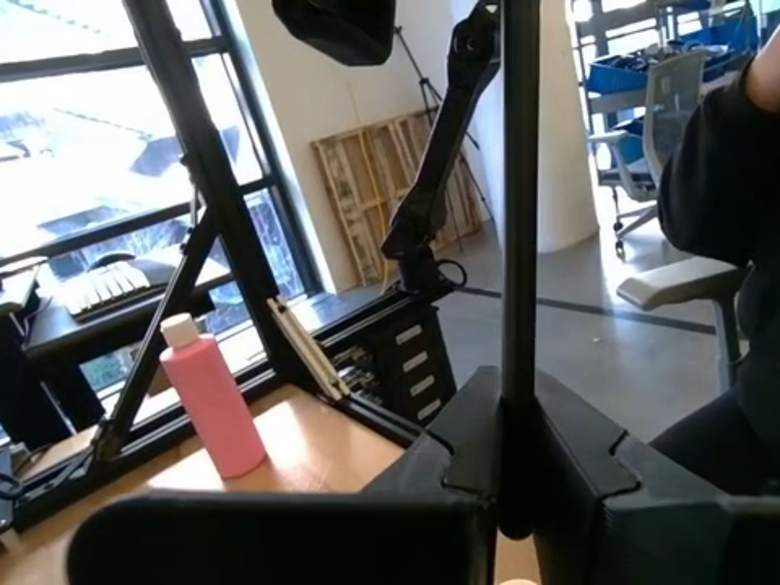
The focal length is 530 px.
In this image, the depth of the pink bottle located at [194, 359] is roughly 18.5 in.
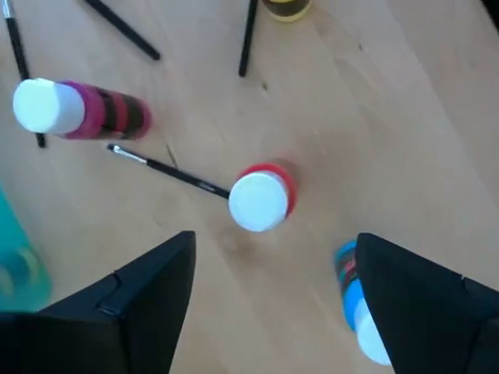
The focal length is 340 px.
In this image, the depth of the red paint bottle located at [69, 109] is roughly 6.9 in.
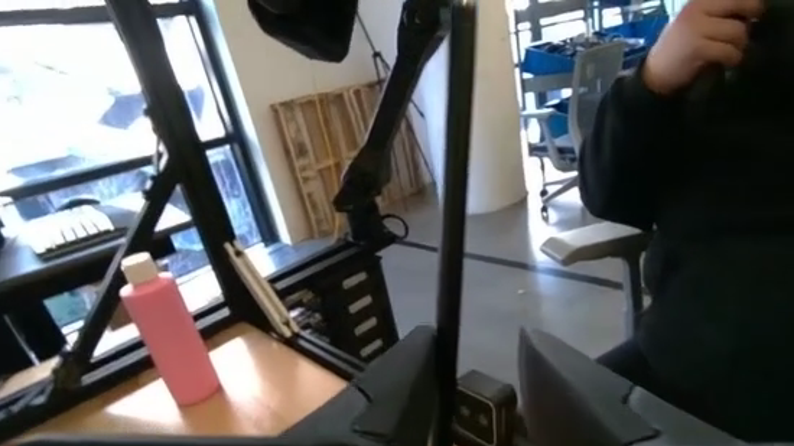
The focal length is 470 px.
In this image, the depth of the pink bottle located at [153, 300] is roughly 17.7 in.
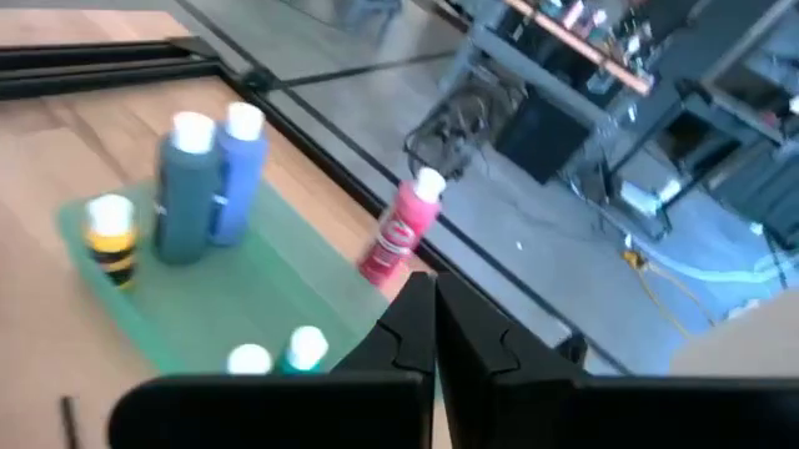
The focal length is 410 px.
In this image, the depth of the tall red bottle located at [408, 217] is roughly 16.9 in.
